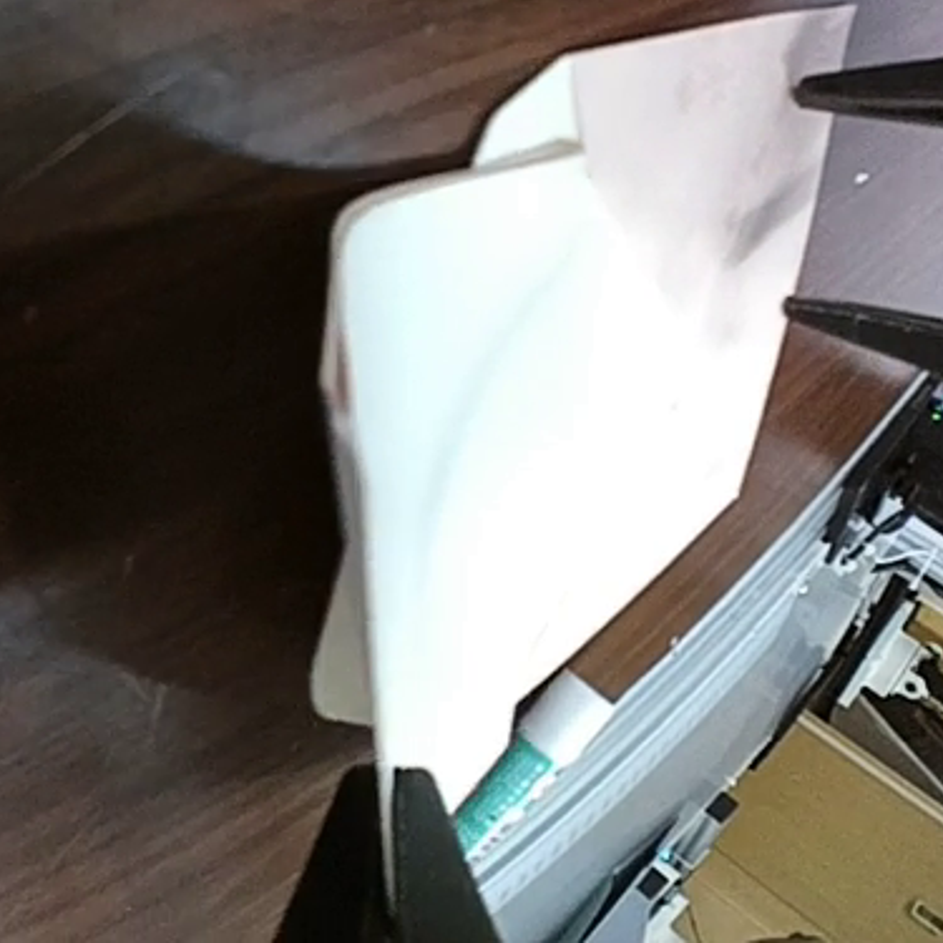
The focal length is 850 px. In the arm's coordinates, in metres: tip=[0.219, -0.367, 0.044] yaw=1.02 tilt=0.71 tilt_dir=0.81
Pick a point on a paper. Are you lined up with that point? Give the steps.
Paper: at (554, 315)
Spot straight below the gripper: (209, 609)
Error right in the picture ≈ 0.068 m
Error up in the picture ≈ 0.027 m
Picture right, in the arm's axes = (cos(yaw), sin(yaw)) = (cos(1.02), sin(1.02)) = (0.523, 0.852)
Picture up, in the arm's axes = (-sin(yaw), cos(yaw)) = (-0.852, 0.523)
Move = error right · picture right + error up · picture up = 0.068 · (0.523, 0.852) + 0.027 · (-0.852, 0.523) = (0.013, 0.072) m
Target = tip + move = (0.219, -0.367) + (0.013, 0.072) = (0.232, -0.295) m
Length of the move = √(0.013² + 0.072²) = 0.073 m
Lined up (within 0.02 m)? 0.073 ≥ 0.02, so no
